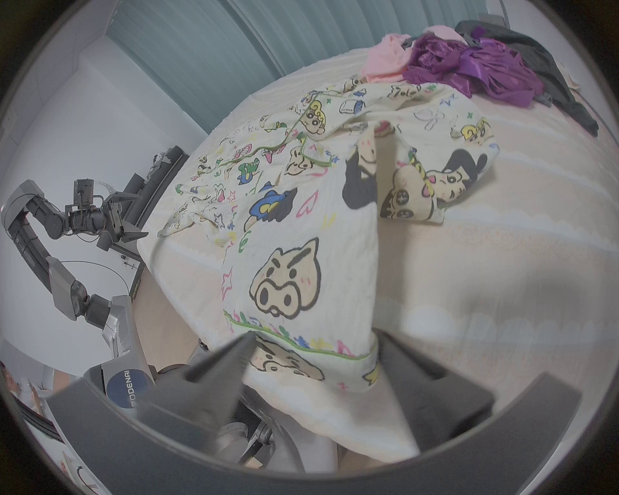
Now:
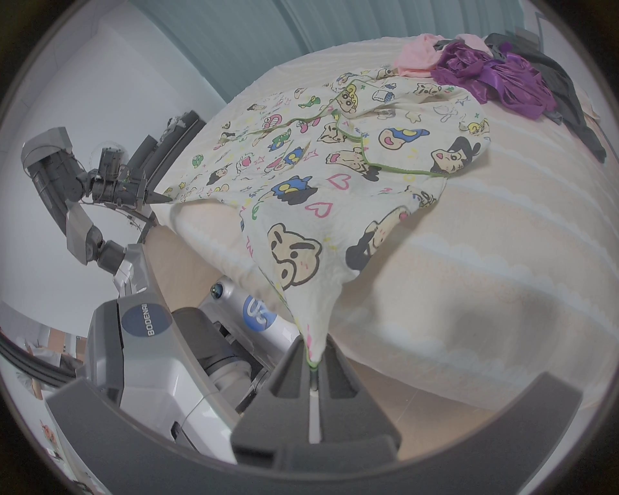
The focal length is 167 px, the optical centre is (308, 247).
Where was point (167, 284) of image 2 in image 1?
[164, 331]
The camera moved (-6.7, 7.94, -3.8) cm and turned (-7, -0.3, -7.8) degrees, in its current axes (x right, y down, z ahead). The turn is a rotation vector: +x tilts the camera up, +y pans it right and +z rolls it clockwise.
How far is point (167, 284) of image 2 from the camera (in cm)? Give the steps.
In image 1: (164, 331)
Lens distortion: too large to triangulate
Depth ≈ 103.5 cm
